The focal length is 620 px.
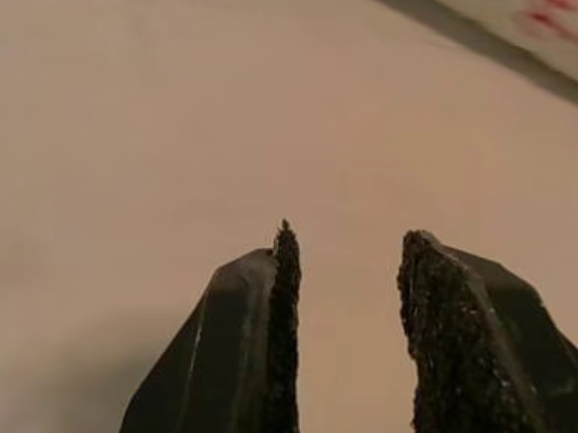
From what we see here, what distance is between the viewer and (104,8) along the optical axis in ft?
1.171

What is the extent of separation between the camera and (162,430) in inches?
2.56

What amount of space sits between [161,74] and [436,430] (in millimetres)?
297

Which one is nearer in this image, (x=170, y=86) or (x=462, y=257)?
(x=462, y=257)

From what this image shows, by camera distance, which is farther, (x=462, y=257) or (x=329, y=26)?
(x=329, y=26)

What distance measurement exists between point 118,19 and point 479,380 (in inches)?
13.29

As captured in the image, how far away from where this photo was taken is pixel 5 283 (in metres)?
0.291

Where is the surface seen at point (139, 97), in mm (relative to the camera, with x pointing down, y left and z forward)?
(-66, 83, 338)

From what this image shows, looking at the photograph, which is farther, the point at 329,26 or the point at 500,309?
the point at 329,26

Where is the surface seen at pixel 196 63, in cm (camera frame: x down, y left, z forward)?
(-8.7, 5.3, 34.9)

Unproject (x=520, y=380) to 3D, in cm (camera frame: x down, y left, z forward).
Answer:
(1.7, -2.4, 6.5)

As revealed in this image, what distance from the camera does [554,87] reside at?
0.360 meters

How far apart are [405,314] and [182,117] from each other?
0.250m

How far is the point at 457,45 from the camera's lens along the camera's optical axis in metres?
0.366

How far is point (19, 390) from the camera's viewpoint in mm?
277

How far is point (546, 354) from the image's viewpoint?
0.068 m

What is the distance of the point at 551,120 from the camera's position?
353 mm

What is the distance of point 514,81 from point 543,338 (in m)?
0.322

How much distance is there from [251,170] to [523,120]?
0.528 ft

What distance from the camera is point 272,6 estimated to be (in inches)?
14.46
